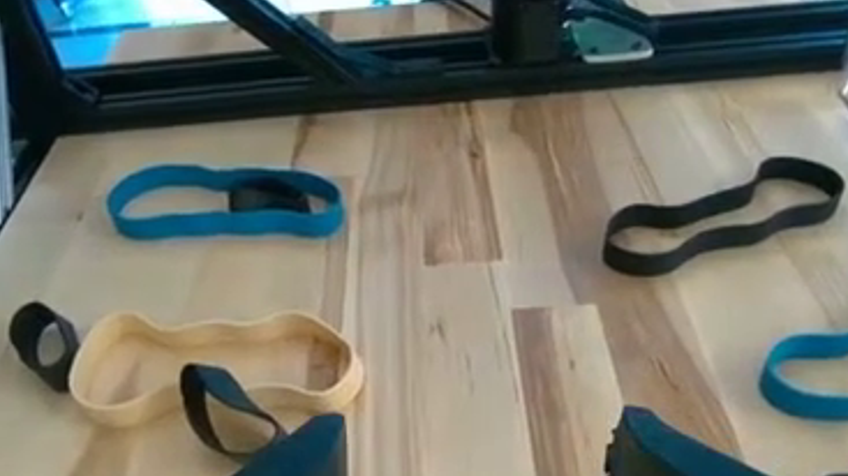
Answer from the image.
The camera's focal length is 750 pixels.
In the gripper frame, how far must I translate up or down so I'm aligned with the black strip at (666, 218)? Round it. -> down 4 cm
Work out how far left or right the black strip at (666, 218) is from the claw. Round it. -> right 13 cm
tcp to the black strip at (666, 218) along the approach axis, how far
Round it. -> about 32 cm
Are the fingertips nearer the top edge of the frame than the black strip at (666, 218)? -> no
